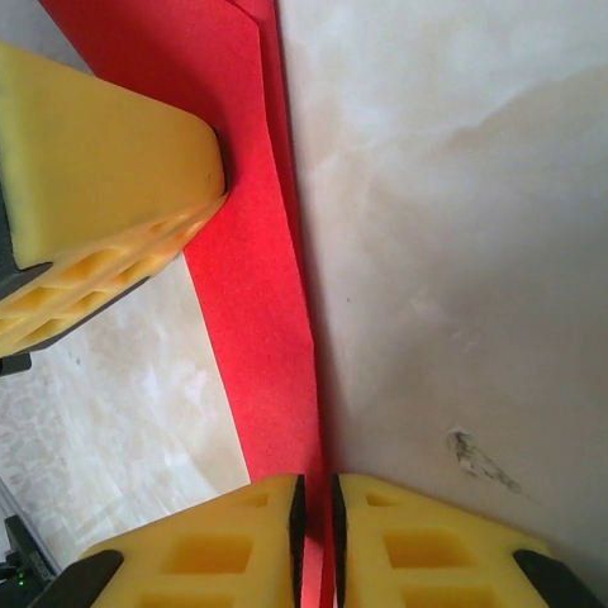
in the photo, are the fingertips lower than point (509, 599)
no
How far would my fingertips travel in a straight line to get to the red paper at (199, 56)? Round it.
3 in
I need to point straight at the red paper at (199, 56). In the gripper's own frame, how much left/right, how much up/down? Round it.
1 in to the left and 3 in up
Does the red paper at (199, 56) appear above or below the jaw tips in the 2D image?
above
